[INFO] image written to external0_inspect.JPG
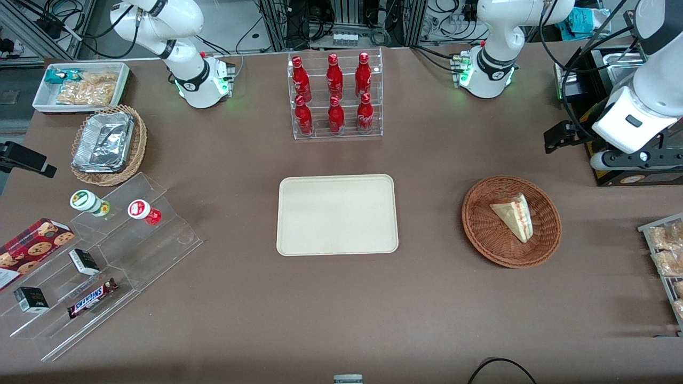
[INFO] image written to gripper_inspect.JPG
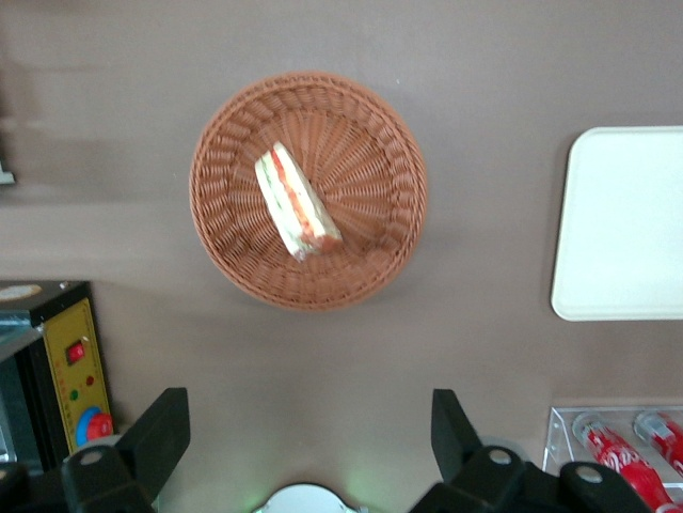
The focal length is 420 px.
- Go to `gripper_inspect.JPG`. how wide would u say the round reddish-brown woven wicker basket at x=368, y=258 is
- 28.9 cm
